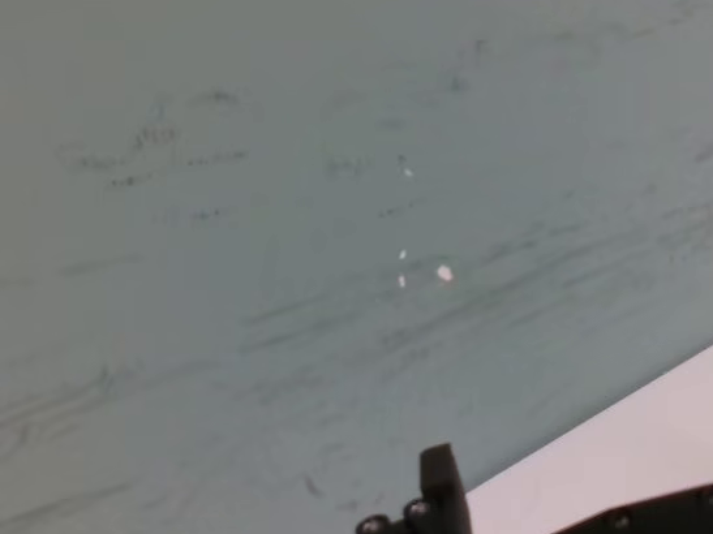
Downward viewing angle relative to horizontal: 15°
